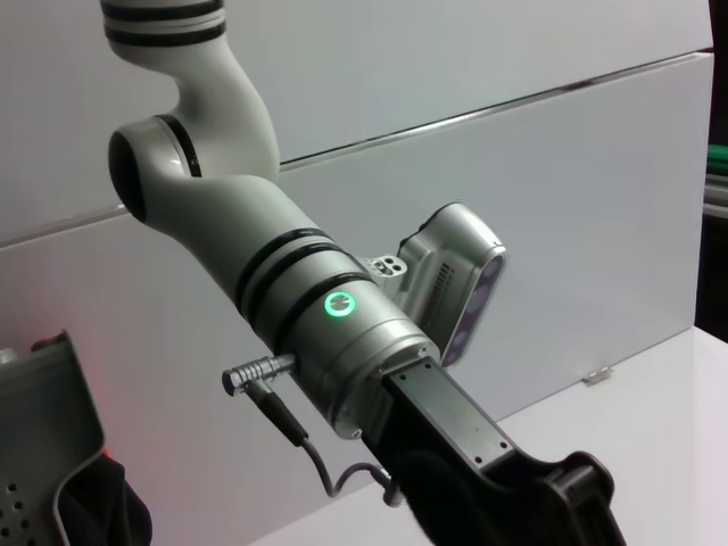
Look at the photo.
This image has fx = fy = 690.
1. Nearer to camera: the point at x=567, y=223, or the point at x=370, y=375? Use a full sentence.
Between the point at x=567, y=223 and the point at x=370, y=375, the one closer to the camera is the point at x=370, y=375.
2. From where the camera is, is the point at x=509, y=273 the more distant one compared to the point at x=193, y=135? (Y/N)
Y
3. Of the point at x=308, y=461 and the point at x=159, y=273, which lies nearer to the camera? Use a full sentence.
Weighing the point at x=308, y=461 against the point at x=159, y=273 for camera distance, the nearer is the point at x=159, y=273.
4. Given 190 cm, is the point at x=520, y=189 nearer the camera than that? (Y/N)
Y
